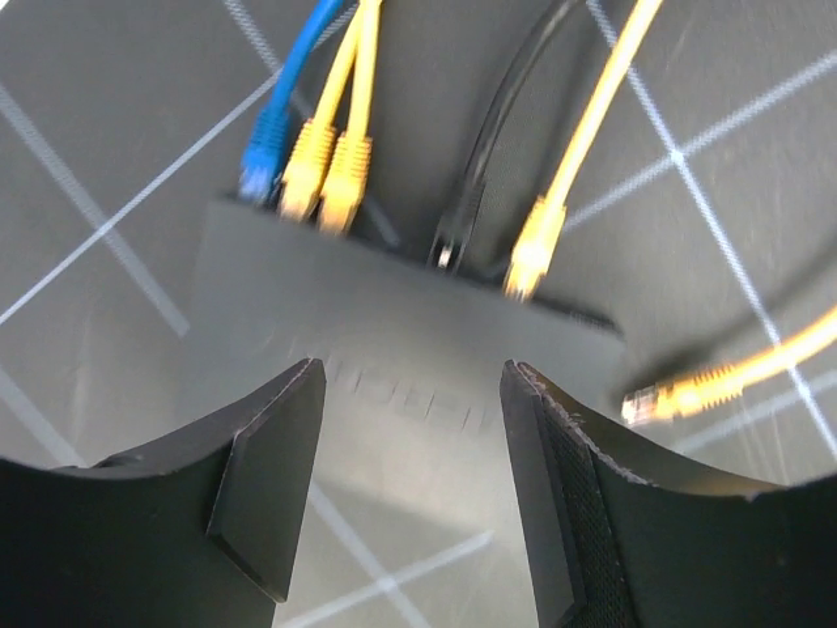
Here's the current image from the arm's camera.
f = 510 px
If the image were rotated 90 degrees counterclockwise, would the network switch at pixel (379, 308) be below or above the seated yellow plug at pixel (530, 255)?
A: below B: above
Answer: A
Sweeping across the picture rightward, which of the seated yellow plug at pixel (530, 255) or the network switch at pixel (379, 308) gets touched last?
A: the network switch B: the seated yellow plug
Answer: B
